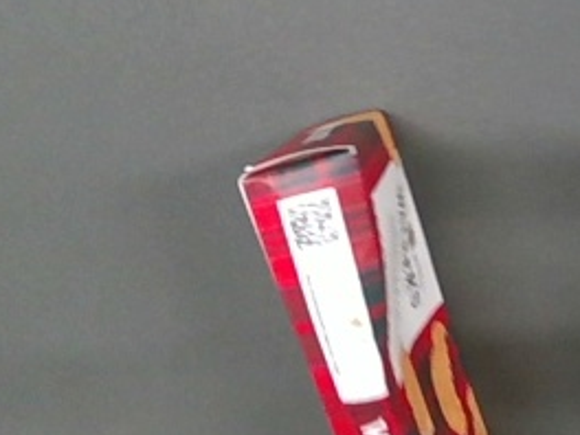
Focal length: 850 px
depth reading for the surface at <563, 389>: 37.9cm
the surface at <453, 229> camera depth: 37.2cm
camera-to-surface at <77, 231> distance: 41.3cm
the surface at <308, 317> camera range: 28.6cm
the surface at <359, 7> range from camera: 35.8cm
